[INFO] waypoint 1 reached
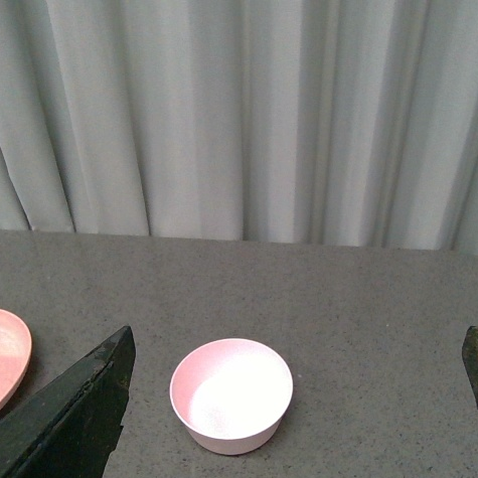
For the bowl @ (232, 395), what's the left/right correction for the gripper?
Best guess: 1.4 inches to the left.

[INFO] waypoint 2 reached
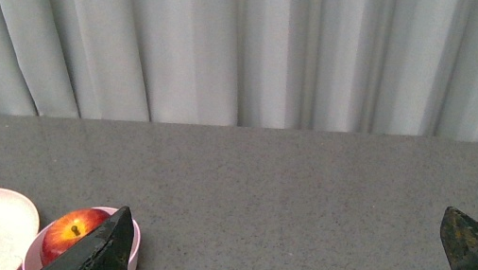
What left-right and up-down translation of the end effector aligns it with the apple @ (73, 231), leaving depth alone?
You'd go 7.5 inches to the left and 8.5 inches down.

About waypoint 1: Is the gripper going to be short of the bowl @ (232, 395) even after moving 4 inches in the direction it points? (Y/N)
Y

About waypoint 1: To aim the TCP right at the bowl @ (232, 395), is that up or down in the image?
Down in the wrist-cam view.

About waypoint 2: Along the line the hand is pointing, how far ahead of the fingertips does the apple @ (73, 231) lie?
The apple @ (73, 231) is 8.3 inches ahead.

